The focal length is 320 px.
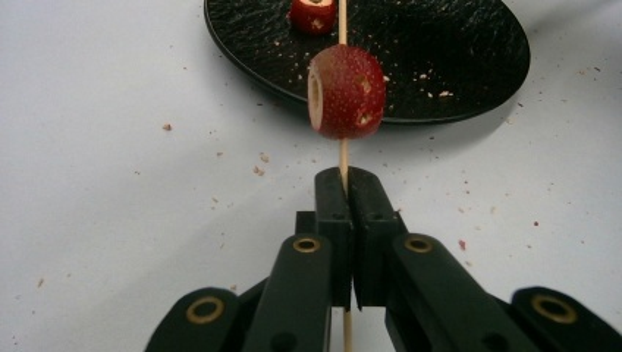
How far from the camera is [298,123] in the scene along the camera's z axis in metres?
0.174

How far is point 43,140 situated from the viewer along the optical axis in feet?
0.501

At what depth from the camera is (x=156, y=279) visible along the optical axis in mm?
123

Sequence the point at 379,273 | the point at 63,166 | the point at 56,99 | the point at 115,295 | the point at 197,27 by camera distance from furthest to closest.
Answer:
the point at 197,27 → the point at 56,99 → the point at 63,166 → the point at 115,295 → the point at 379,273

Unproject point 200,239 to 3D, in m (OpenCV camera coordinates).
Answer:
(-0.047, 0.027, 0.133)

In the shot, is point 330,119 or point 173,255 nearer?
point 330,119

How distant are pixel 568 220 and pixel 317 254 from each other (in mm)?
153

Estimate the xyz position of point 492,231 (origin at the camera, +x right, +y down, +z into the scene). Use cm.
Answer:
(8.5, 2.6, 14.9)

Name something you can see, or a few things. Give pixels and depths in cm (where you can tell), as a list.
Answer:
- cored red fruit (348,91): 7.9 cm
- thin wooden skewer (341,156)

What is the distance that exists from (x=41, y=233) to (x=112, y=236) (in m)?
0.027

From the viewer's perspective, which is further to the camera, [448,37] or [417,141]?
[448,37]

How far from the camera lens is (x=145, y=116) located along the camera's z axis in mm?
167

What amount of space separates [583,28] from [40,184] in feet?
1.294

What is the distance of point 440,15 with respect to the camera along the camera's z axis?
0.233 m

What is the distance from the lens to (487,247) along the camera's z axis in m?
0.144

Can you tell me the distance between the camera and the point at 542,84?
0.218 meters

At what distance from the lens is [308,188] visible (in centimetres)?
15.2

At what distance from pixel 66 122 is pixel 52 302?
9.1cm
